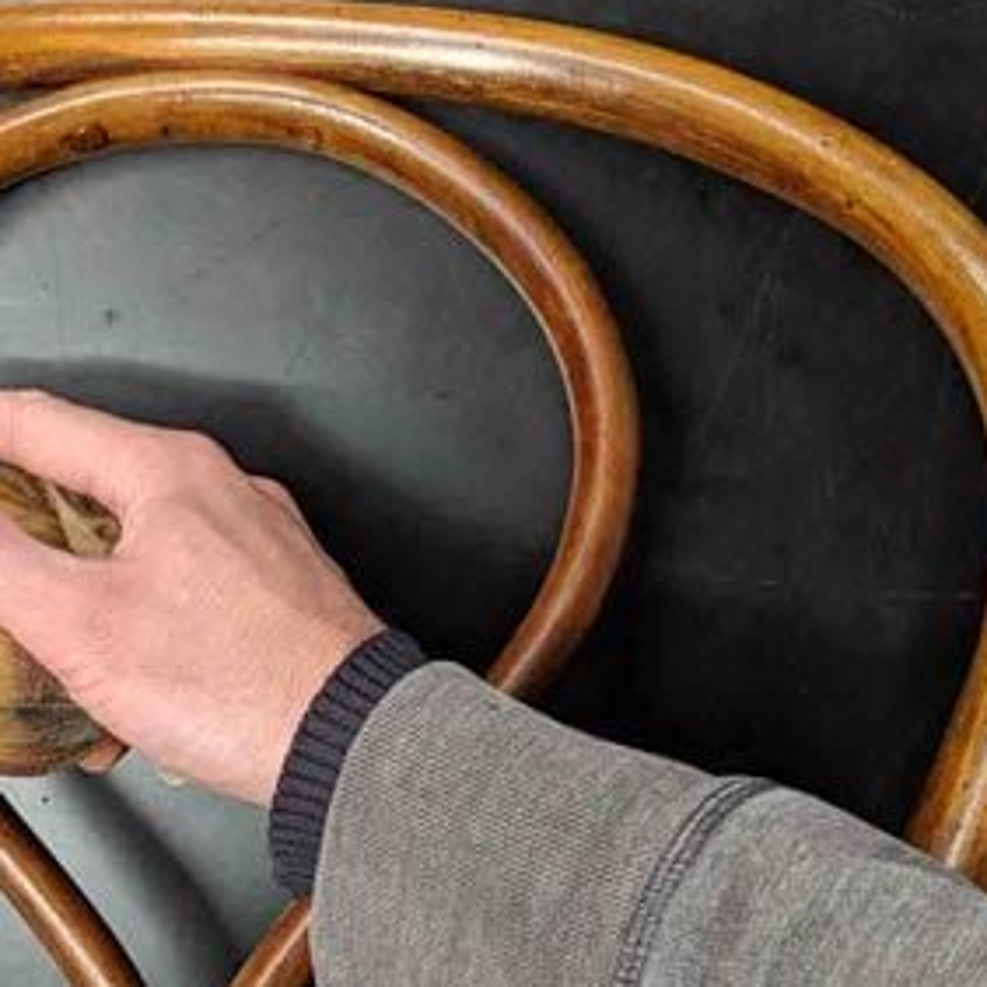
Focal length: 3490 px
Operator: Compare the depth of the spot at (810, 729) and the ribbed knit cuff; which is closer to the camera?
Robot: The ribbed knit cuff.
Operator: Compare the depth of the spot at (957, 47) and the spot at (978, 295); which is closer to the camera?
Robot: The spot at (978, 295).
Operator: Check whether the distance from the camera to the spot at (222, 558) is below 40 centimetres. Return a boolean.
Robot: False
